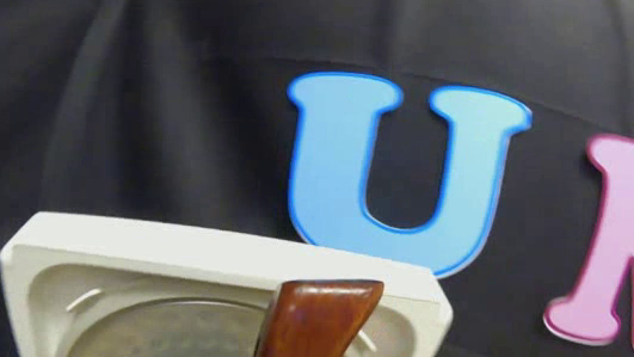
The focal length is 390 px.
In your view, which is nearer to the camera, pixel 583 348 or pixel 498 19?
pixel 583 348

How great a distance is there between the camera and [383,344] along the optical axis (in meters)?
0.172

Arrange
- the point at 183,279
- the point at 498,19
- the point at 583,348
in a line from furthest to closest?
1. the point at 498,19
2. the point at 583,348
3. the point at 183,279

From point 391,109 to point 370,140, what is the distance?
0.059 metres

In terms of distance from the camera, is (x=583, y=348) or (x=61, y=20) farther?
(x=61, y=20)

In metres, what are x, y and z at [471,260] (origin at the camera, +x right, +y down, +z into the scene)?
(0.196, 0.107, 0.443)

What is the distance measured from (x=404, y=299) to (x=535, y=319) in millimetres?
368

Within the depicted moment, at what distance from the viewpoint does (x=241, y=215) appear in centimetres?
58.3

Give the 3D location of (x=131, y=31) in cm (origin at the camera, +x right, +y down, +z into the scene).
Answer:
(-33.8, -35.4, 63.5)

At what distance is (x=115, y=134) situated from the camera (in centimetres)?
62.3

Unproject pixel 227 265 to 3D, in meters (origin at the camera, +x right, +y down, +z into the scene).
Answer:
(-0.039, 0.042, 0.158)

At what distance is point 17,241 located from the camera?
0.135m

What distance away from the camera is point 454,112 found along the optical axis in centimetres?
47.9

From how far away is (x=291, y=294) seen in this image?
0.091 meters

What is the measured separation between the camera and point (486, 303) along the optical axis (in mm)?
428

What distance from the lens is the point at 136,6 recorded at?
2.091 feet

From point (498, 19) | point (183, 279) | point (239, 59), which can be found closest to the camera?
point (183, 279)

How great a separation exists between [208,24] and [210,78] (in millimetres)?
129

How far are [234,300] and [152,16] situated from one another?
0.694 meters

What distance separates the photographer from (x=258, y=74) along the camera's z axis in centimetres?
58.9

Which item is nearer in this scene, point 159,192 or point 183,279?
point 183,279

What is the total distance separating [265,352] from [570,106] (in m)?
0.525

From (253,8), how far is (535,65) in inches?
17.78
